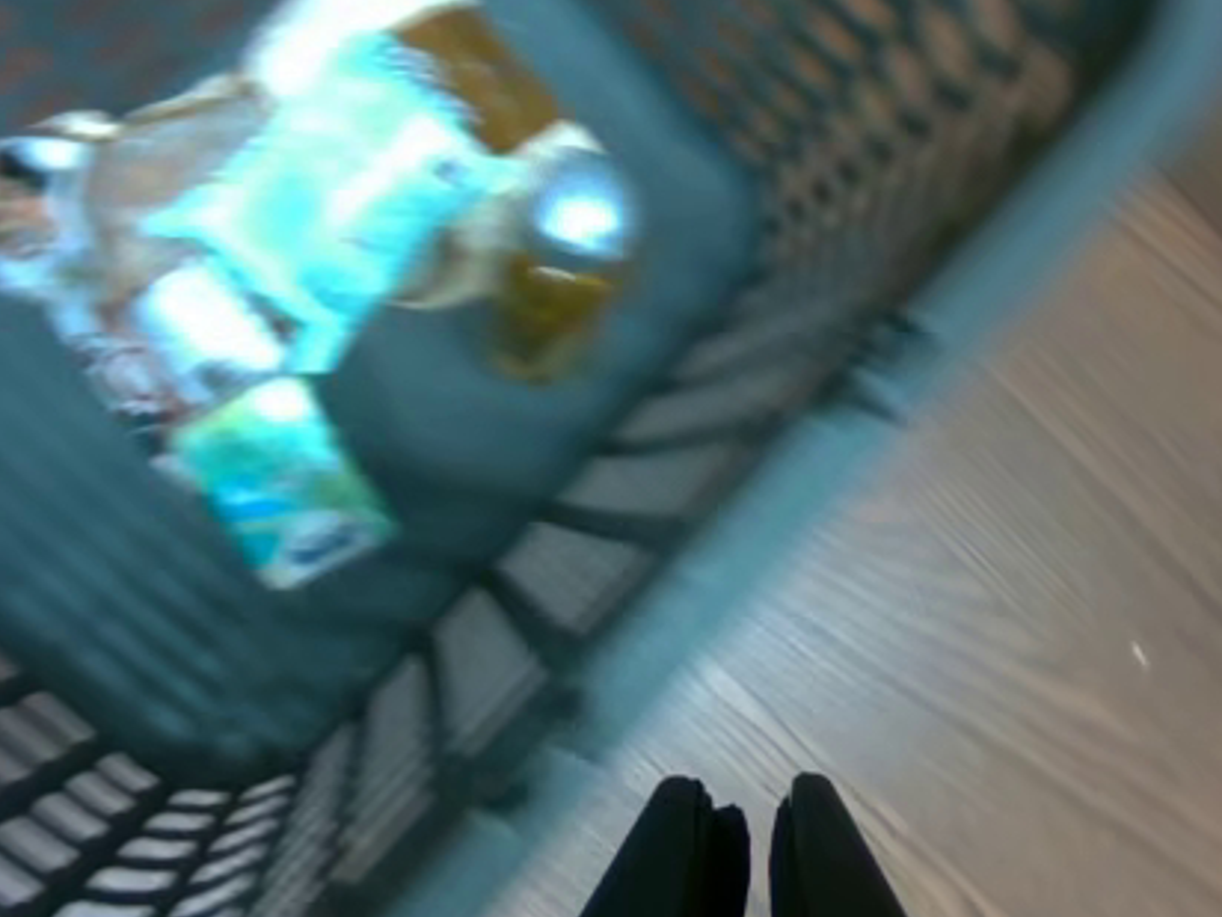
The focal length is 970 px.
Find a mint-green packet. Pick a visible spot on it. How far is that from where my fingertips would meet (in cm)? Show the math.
Where the fingertips would meet: pixel (710, 830), depth ≈ 9.5 cm
Mint-green packet: pixel (265, 467), depth ≈ 36.0 cm
Forward = object depth - fingertip depth = 36.0 - 9.5 = 26.5 cm
Right of the fingertips ≈ -16.9 cm
Down from the fingertips ≈ -4.2 cm
Distance = √(forward² + right² + down²) = √(26.5² + (-16.9)² + (-4.2)²) = 31.7 cm
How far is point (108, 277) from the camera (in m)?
0.359
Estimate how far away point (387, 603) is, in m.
0.407
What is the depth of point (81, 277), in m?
0.358
